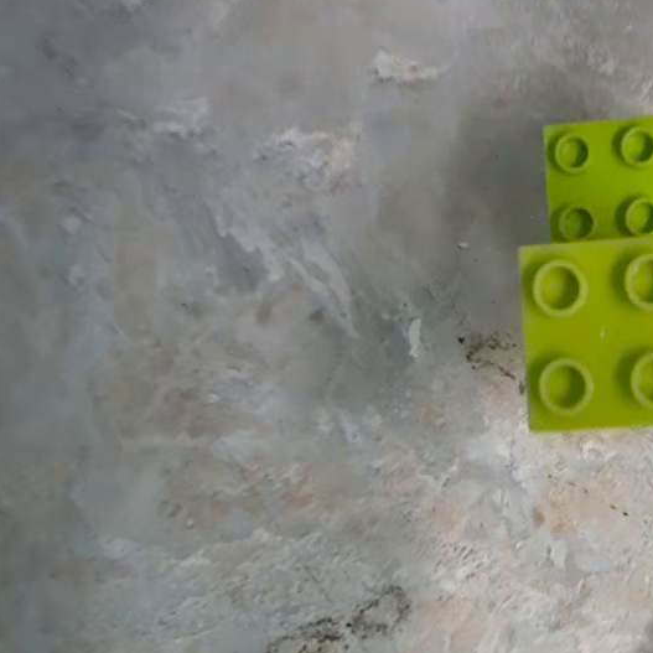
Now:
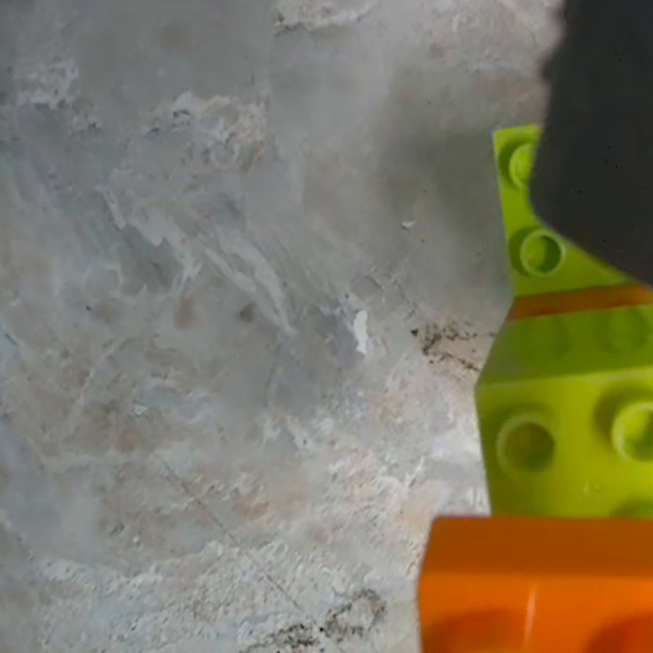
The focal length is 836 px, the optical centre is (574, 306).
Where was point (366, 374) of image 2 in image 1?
[414, 376]
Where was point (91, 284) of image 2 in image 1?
[189, 283]
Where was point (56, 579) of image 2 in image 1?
[112, 557]
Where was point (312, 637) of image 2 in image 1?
[339, 632]
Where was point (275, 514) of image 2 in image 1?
[319, 505]
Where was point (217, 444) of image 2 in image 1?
[276, 434]
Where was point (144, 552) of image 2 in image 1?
[196, 535]
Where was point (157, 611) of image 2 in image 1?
[199, 596]
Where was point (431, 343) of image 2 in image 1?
[475, 351]
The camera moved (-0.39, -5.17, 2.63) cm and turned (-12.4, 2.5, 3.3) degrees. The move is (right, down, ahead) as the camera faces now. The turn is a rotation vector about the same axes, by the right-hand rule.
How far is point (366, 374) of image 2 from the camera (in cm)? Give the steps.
In image 1: (414, 376)
Lens distortion: small
Corrected for the turn = (414, 376) rotated by (12.4, -2.5, -3.3) degrees = (374, 204)
Parallax in y = 204 - 374 = -170 px
Pixels from centre = 204 - 306 = -102 px
Depth = (focal length * move down - pixels from centre * move ahead) / parallax = (836 * (-5.17) - (-102) * 2.63) / (-170) = (-4322.12 - (-268.26)) / (-170) = -4053.86 / (-170) = 23.8 cm
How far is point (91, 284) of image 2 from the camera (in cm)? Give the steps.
In image 1: (189, 283)
Lens distortion: small
Corrected for the turn = (189, 283) rotated by (12.4, -2.5, -3.3) degrees = (126, 120)
Parallax in y = 120 - 284 = -164 px
Pixels from centre = 120 - 306 = -186 px
Depth = (focal length * move down - pixels from centre * move ahead) / parallax = (836 * (-5.17) - (-186) * 2.63) / (-164) = (-4322.12 - (-489.18)) / (-164) = -3832.94 / (-164) = 23.4 cm
